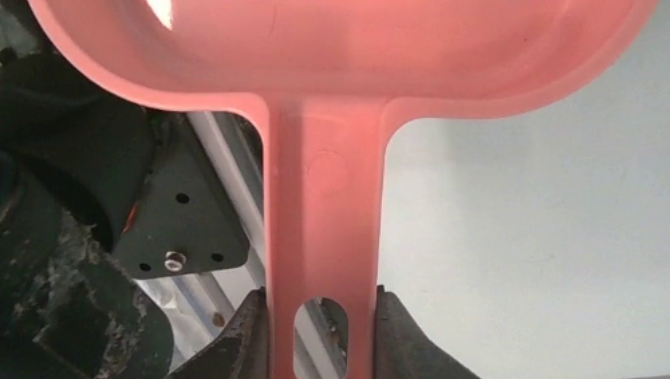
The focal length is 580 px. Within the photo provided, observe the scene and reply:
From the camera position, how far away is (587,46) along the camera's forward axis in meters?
0.129

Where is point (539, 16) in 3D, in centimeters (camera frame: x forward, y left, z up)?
(15.0, -5.2, 4.4)

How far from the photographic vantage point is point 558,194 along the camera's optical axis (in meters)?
0.261

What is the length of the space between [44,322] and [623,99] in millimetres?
213

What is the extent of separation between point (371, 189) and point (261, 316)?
1.43 inches

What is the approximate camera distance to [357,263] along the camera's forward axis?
13.0cm

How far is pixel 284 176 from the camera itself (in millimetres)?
128

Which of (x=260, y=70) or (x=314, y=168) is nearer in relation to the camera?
(x=314, y=168)

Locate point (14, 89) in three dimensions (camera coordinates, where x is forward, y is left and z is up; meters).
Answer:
(0.189, 0.105, 0.033)

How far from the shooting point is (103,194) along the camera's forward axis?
18.8 cm

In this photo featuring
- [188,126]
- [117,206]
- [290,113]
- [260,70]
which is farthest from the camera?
[188,126]

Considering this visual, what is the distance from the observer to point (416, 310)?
1.066 ft

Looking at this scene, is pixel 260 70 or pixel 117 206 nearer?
pixel 260 70

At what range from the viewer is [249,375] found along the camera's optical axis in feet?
0.298

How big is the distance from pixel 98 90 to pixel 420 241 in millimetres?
162

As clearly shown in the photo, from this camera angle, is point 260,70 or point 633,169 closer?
point 260,70

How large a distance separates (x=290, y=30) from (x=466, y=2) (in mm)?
45

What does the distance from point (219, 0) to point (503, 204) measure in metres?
0.168

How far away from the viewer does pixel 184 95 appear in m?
0.121

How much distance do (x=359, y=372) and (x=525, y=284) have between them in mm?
195

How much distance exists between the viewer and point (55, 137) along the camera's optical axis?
182 mm

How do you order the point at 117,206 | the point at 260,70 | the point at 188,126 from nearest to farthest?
the point at 260,70 → the point at 117,206 → the point at 188,126

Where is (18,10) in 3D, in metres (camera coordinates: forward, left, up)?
(0.206, 0.112, 0.063)
